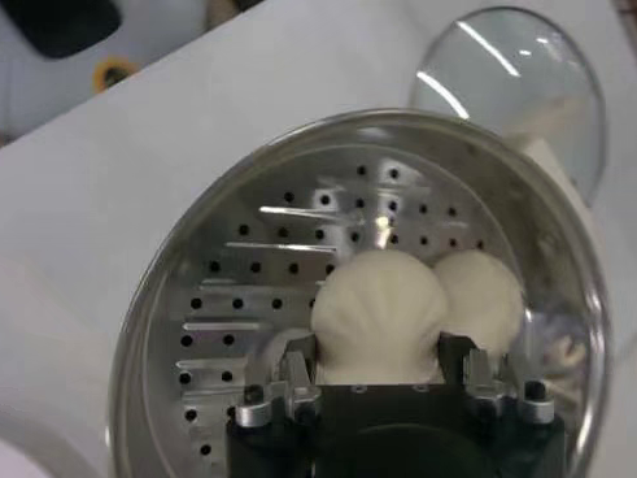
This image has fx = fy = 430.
Operator: What's the 3D distance point [562, 363] to the perforated tray at [240, 286]?
1. 5.0 inches
2. 9.1 inches
Robot: 2
Operator: Please tell me the depth of the perforated tray at [240, 286] as seen from the camera.
1. 22.8 inches
2. 10.9 inches
3. 5.2 inches
Robot: 2
Operator: How far are point [13, 329] and point [341, 29] from each other?
1. 16.0 inches
2. 9.5 inches
Robot: 1
Operator: Depth of point [562, 363] from the viewer?
1. 11.3 inches
2. 5.4 inches
Robot: 1
Operator: What is the true 3D distance from point [160, 221] to point [324, 192]?
1. 12.2 inches
2. 7.3 inches
Robot: 2
